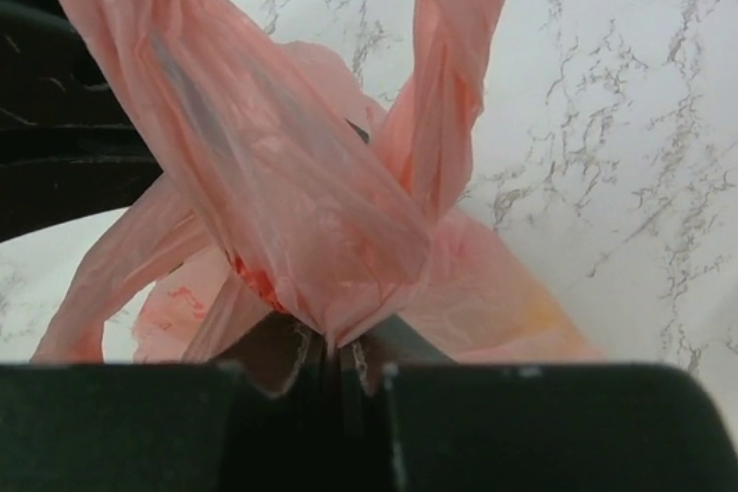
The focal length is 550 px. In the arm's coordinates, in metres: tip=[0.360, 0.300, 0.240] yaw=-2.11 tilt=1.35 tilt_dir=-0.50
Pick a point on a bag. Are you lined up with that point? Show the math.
Bag: pixel (325, 227)
Going straight down, the gripper lands at: (392, 386)
Error right in the image ≈ 0.010 m (measured parallel to the ground, though from here the point appears left of the landing spot)
Error up in the image ≈ -0.016 m (measured parallel to the ground, though from here the point appears above the landing spot)
Image right, in the arm's axes = (cos(yaw), sin(yaw)) = (cos(-2.11), sin(-2.11)) = (-0.513, -0.858)
Image up, in the arm's axes = (-sin(yaw), cos(yaw)) = (0.858, -0.513)
Move = error right × image right + error up × image up = 0.010 × (-0.513, -0.858) + (-0.016) × (0.858, -0.513) = (-0.019, 0.000) m
Goal = tip + move = (0.360, 0.300) + (-0.019, 0.000) = (0.341, 0.300) m
Length of the move = √((-0.019)² + 0.000²) = 0.019 m
Lined up (within 0.02 m)? 0.019 < 0.02, so yes
